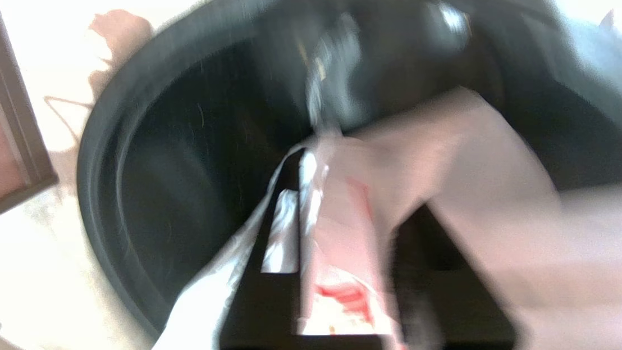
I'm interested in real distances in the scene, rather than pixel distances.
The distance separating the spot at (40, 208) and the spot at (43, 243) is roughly 9.5 cm.
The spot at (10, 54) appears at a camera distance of 51.7 cm.
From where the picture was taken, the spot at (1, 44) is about 50.3 cm away.
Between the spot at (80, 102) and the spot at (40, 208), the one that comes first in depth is the spot at (80, 102).
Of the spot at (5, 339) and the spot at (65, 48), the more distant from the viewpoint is the spot at (5, 339).
